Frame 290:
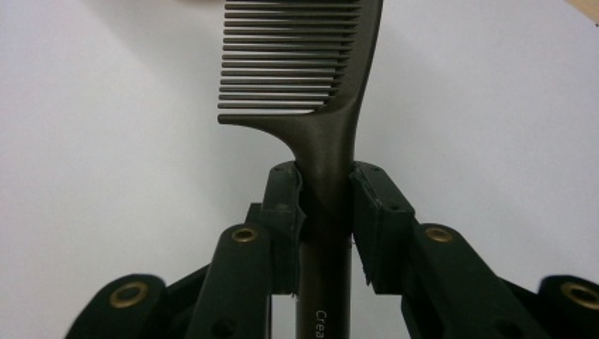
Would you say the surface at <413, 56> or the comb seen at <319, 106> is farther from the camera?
That would be the surface at <413, 56>.
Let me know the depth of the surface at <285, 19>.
3.4 inches.
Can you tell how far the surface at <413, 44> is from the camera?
It's 8.1 inches away.
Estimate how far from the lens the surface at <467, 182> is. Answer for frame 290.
Close to 7.1 inches.
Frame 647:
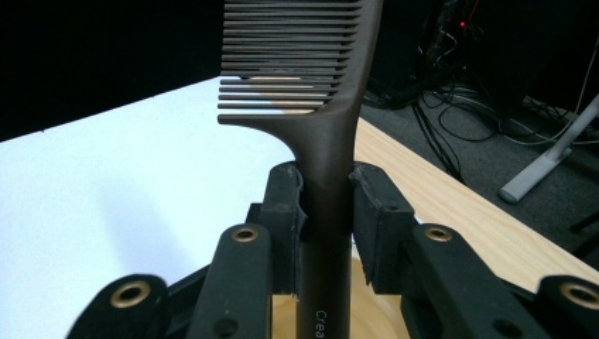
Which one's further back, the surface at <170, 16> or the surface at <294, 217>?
The surface at <170, 16> is farther.
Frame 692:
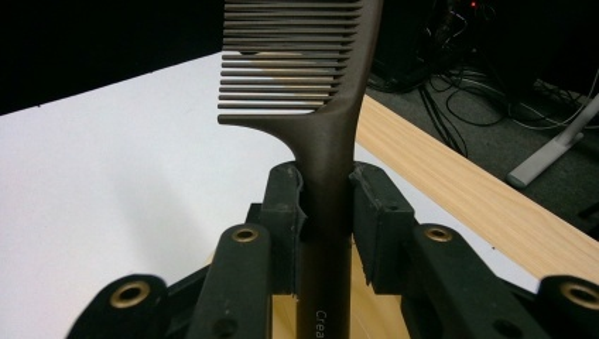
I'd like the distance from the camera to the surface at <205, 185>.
Looks like 10.7 inches.
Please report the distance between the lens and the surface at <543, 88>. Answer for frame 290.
Around 8.0 inches.
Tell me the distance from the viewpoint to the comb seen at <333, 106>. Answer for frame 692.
Estimated at 3.4 inches.
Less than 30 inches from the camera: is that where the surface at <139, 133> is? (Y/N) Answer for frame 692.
Y
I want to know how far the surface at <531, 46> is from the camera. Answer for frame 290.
8.3 inches, roughly.
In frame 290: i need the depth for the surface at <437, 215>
6.8 inches or so.
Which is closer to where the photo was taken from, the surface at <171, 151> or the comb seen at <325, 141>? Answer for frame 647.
The comb seen at <325, 141> is in front.
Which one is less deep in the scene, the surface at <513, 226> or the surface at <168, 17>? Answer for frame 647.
The surface at <513, 226> is nearer the lens.
